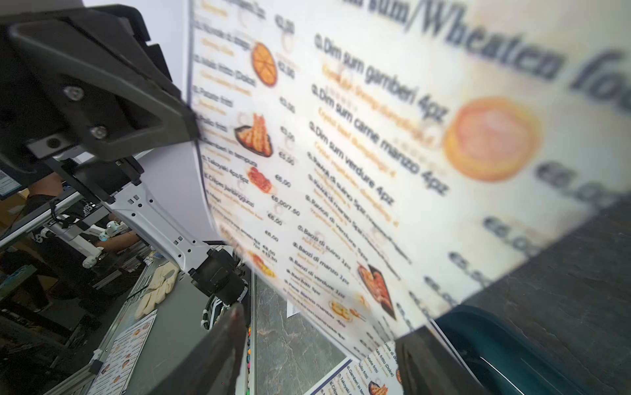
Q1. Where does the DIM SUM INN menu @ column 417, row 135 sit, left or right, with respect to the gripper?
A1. right

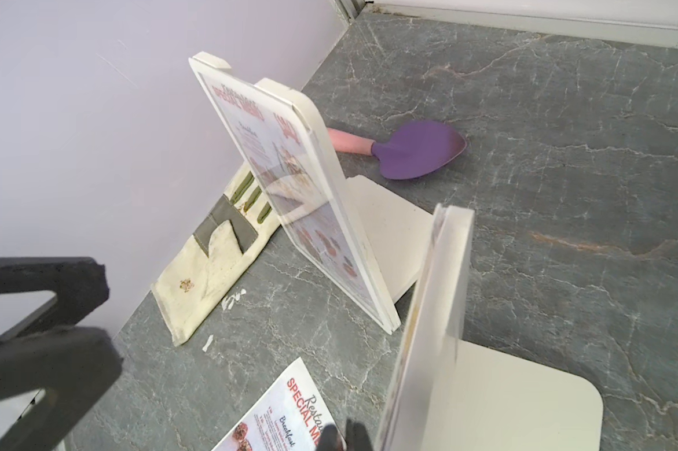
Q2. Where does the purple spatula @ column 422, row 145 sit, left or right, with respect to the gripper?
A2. right

